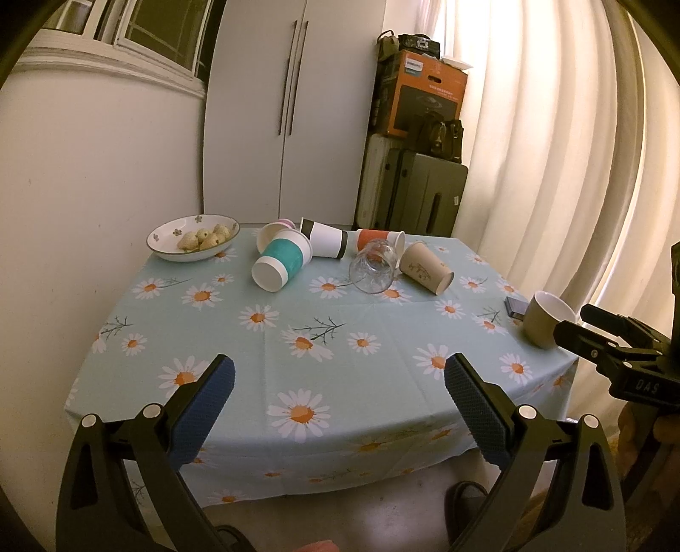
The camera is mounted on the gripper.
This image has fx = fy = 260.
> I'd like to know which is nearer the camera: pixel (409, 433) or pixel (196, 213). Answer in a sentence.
Of pixel (409, 433) and pixel (196, 213), the one in front from the camera's view is pixel (409, 433).
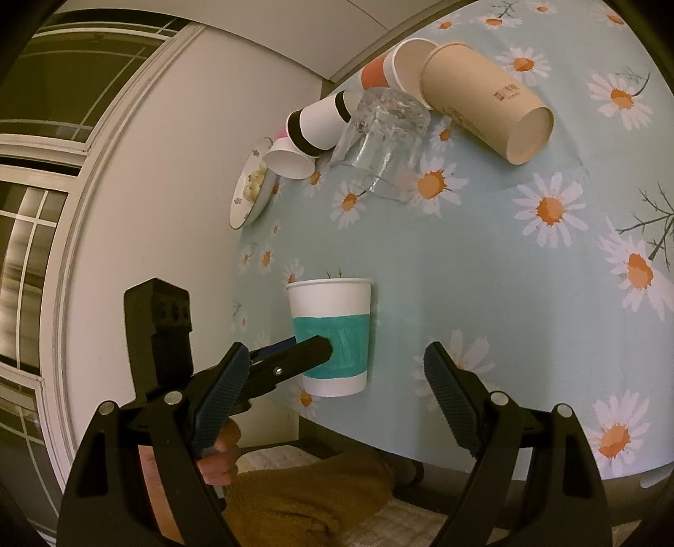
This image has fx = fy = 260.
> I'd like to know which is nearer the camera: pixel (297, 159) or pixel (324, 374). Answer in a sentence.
Of pixel (297, 159) and pixel (324, 374), the one in front from the camera's view is pixel (324, 374).
